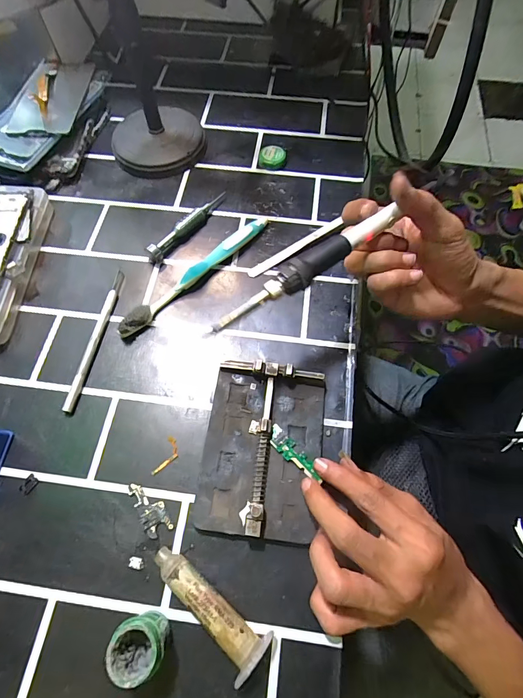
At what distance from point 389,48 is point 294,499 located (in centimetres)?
88.1

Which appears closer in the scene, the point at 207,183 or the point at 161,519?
the point at 161,519

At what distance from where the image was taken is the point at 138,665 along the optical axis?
0.695 ft

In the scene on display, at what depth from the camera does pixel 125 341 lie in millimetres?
322

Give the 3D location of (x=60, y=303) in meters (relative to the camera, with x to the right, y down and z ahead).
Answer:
(-0.190, -0.043, 0.340)

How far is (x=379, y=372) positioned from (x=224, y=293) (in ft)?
1.064

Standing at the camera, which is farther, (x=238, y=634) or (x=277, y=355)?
(x=277, y=355)

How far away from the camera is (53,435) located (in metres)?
0.288

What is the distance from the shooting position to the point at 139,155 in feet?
1.313

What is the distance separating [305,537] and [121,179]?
15.91 inches

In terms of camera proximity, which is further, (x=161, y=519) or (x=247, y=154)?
(x=247, y=154)

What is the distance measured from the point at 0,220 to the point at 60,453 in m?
0.230

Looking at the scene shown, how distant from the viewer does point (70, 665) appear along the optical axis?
8.92 inches

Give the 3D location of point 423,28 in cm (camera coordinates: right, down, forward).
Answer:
(32.1, -63.6, 71.3)

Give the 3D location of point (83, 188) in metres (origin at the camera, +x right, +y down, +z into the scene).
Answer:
(-0.198, -0.179, 0.401)

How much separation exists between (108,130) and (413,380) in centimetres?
53.4

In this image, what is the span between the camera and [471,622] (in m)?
0.250

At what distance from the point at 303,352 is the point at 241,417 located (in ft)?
0.268

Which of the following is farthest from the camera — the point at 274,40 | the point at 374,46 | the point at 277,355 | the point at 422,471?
the point at 374,46

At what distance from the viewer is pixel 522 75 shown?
71.14 inches

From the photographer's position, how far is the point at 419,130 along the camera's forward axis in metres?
1.614

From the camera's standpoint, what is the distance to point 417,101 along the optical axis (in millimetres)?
1789

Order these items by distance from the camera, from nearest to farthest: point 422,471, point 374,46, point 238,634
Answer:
point 238,634 < point 422,471 < point 374,46
